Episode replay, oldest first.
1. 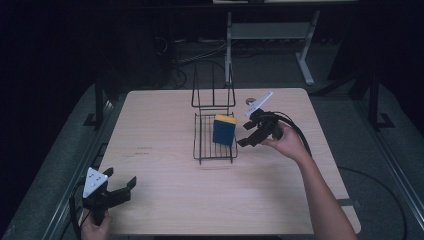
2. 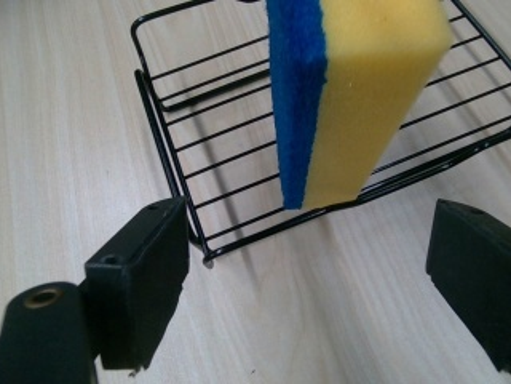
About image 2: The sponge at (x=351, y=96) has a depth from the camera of 82 mm.
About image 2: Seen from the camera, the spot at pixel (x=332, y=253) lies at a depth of 195 mm.
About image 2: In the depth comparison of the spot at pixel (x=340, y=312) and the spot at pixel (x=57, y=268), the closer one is the spot at pixel (x=340, y=312).
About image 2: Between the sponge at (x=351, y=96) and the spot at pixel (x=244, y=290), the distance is 139 mm.
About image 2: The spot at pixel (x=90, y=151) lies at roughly 240 mm from the camera.
